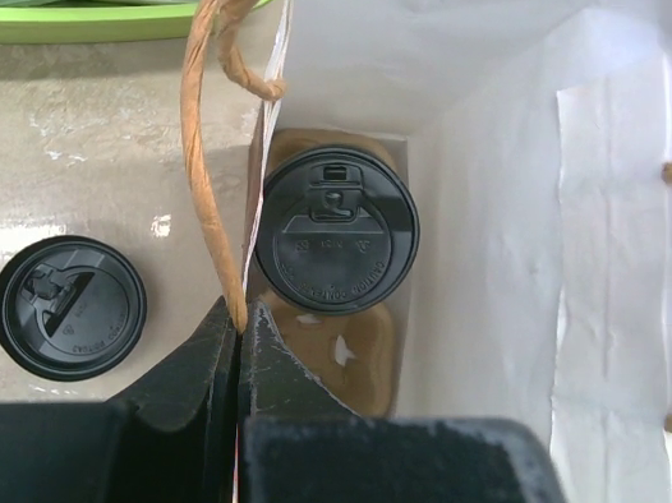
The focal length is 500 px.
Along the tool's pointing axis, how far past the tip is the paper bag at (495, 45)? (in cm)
12.8
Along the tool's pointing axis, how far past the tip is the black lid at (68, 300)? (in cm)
10.2
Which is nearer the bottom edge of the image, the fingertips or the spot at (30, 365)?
the spot at (30, 365)
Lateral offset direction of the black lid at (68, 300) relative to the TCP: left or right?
left
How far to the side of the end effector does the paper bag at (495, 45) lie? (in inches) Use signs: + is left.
-4.3
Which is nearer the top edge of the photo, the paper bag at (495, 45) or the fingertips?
the paper bag at (495, 45)
